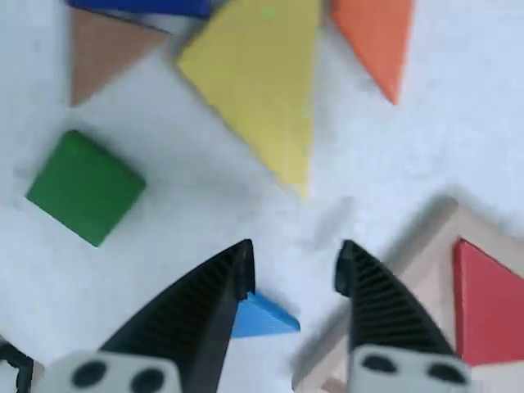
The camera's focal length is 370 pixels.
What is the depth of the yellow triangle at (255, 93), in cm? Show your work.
Real size ~ 4.0 cm
Endpoints: (199, 90), (312, 97)
Size in pixels = sqrt((312 - 199)**2 + (97 - 90)**2) = 113 px
Depth = focal length * real size / size in pixels = 370 * 4.0 / 113 = 13.1 cm
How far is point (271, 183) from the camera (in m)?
0.146
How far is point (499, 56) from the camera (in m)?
0.123
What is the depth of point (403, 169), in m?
0.142
